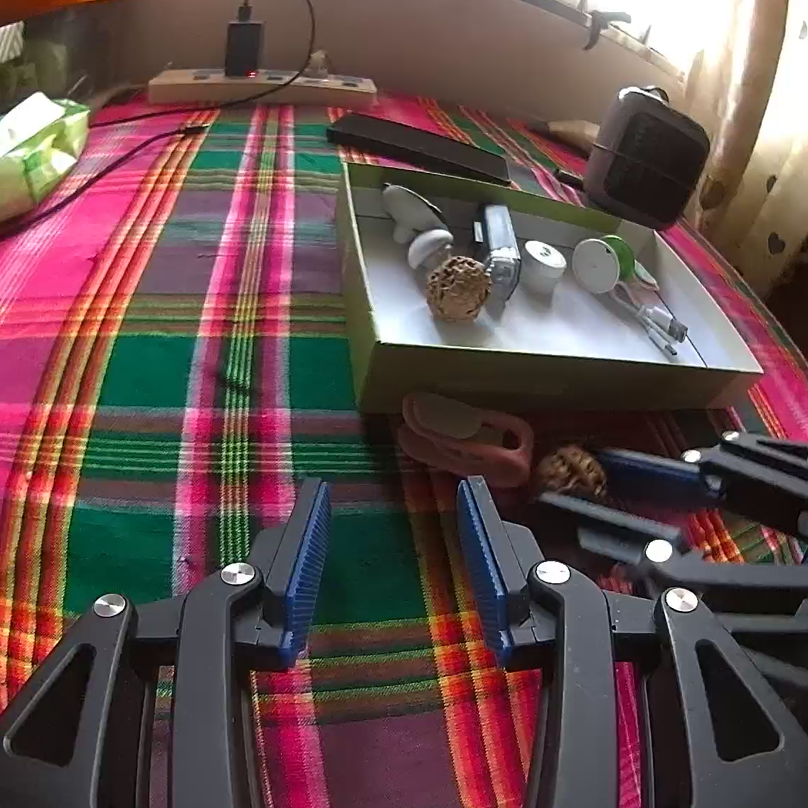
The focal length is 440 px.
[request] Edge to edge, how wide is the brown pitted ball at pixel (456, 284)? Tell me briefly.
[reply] Approximately 28 millimetres.
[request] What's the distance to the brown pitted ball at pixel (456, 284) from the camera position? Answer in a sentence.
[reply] It's roughly 182 millimetres from the lens.
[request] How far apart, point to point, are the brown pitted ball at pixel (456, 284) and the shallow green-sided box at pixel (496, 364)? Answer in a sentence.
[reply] The distance is about 52 millimetres.
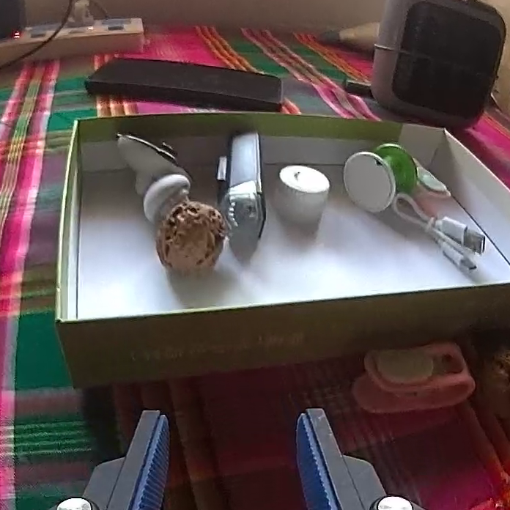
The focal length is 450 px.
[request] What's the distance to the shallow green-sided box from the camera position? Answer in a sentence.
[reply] It's roughly 135 millimetres from the lens.
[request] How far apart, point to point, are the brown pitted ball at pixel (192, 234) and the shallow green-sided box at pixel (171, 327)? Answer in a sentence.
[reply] The distance is about 52 millimetres.
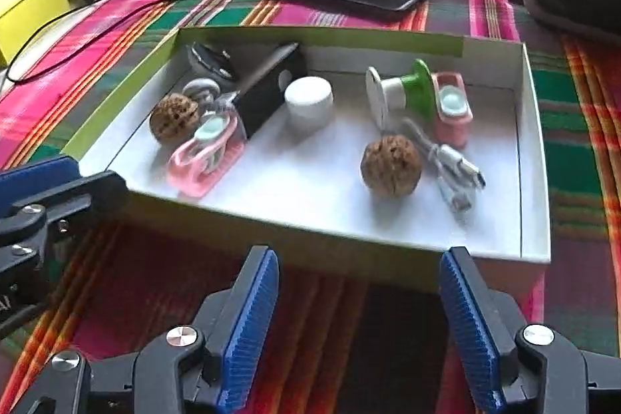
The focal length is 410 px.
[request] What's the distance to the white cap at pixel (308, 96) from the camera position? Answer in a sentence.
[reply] It's roughly 225 millimetres from the lens.
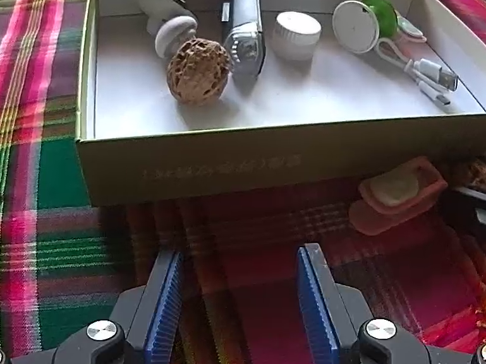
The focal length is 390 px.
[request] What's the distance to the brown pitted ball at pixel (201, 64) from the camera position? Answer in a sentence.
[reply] It's roughly 163 millimetres from the lens.
